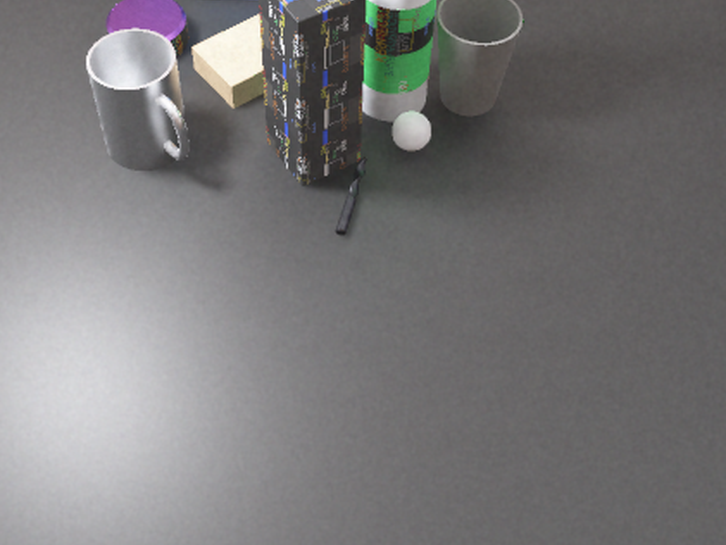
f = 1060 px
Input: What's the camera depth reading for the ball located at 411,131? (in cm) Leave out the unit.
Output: 105.0
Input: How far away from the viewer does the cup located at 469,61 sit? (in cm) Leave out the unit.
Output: 103.6
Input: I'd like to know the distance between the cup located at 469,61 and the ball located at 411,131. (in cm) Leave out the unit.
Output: 9.0
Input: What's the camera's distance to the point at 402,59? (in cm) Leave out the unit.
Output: 103.3
